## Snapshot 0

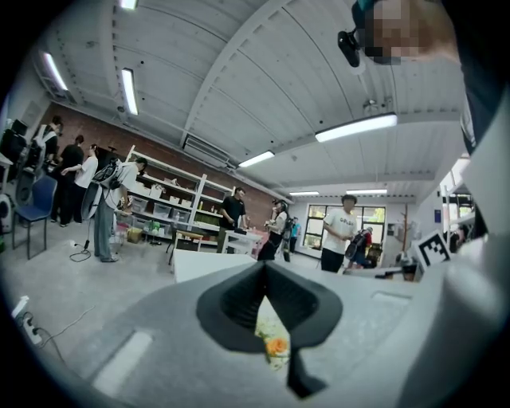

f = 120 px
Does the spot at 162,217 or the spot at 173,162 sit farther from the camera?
the spot at 173,162

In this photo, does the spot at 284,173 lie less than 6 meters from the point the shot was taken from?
yes

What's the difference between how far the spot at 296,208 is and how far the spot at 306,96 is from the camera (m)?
about 4.34 meters

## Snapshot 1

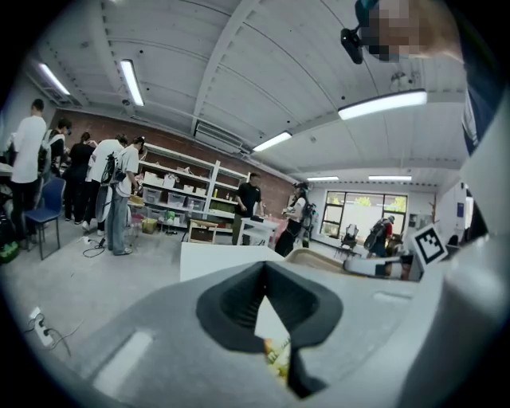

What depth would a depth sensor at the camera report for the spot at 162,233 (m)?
about 2.28 meters

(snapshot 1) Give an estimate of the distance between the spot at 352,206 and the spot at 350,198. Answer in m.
about 0.32 meters

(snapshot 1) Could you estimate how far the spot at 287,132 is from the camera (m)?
about 2.07 meters

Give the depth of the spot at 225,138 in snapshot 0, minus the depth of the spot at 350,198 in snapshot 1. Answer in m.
-1.67 meters

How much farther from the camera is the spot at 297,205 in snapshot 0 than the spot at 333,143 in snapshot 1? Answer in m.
3.20 meters

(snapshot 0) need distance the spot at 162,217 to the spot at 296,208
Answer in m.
about 5.22 meters

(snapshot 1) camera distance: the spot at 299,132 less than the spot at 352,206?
yes

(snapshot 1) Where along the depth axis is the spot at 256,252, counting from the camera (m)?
about 0.78 meters

